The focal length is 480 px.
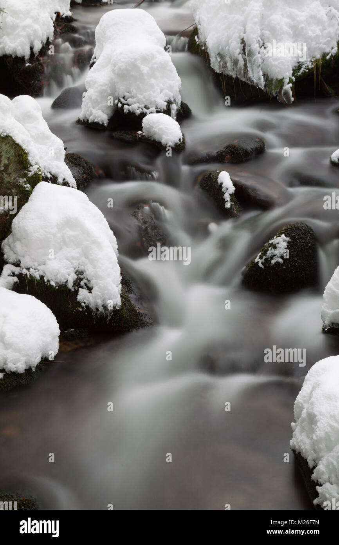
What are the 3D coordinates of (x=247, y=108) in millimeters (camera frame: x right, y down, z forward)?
(1411, -2937, 8570)

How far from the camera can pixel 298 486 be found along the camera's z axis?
121 inches

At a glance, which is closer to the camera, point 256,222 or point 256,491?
point 256,491

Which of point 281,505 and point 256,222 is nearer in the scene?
point 281,505

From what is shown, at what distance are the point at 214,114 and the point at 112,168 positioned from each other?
2.74 meters

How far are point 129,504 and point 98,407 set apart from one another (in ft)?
2.73

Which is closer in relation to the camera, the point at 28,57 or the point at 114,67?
the point at 114,67

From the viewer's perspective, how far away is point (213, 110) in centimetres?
862

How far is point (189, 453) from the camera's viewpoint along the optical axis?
134 inches

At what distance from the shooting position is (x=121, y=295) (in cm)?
443

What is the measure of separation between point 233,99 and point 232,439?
6927mm

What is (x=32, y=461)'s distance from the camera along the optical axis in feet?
10.7

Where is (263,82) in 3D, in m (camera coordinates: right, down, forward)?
(1.68, -3.40, 8.54)

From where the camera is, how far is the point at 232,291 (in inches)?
205

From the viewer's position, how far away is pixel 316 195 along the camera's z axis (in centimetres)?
621

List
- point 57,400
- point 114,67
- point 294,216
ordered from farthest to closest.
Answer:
point 114,67, point 294,216, point 57,400

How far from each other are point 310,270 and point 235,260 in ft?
2.87

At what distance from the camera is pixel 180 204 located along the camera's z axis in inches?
251

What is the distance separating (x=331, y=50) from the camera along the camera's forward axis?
343 inches

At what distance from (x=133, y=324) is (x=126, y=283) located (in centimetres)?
52

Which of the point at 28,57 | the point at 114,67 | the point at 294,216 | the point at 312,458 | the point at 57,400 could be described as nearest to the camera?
the point at 312,458

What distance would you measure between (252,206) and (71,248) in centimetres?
282

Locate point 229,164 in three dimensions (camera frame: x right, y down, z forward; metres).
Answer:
(0.86, -1.55, 6.86)
